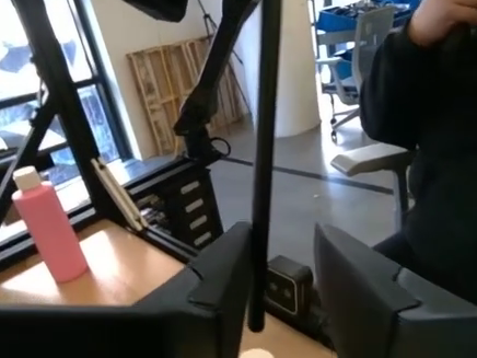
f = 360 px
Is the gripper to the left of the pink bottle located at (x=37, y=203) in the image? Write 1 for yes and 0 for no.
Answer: 0
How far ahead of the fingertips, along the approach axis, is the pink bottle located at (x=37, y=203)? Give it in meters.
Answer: 0.313m along the approach axis.
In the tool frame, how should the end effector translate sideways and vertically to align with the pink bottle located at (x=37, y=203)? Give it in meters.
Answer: Move the gripper 0.281m left and 0.131m down.
